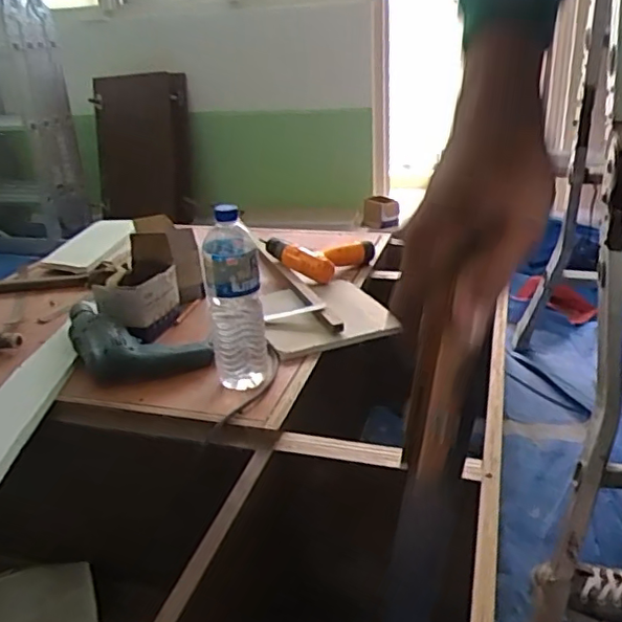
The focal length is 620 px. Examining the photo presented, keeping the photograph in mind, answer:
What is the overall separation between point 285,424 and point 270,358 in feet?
0.440

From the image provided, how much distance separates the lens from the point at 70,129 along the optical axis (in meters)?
2.304

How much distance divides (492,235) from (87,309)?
87.4 centimetres

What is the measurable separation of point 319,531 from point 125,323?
1.504 ft

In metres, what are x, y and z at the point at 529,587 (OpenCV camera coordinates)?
(0.329, 0.418, 0.941)

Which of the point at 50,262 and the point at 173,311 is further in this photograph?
the point at 50,262

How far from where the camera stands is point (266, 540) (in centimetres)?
76.0

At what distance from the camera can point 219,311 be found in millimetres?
875

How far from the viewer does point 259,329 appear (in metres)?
0.882

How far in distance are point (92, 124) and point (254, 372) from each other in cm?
195.5

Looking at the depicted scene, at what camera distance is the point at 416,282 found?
0.343m

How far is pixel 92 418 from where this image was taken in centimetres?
86.7

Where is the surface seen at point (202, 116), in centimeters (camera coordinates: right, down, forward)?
(-46.8, -83.8, 269.0)

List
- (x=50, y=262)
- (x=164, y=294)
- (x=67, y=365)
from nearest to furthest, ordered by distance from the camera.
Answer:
(x=67, y=365) → (x=164, y=294) → (x=50, y=262)

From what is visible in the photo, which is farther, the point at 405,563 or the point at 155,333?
the point at 155,333

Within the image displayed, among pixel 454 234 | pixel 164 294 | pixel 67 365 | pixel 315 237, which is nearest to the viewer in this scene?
pixel 454 234

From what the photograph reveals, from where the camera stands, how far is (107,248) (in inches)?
60.95

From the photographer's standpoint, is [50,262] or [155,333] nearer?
[155,333]

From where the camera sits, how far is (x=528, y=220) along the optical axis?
1.089 ft

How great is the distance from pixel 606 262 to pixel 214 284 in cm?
54.0

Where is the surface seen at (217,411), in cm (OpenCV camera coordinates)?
(-12.7, 13.6, 84.8)

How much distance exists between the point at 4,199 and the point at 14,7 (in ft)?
2.227

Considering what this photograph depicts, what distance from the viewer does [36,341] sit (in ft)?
3.449
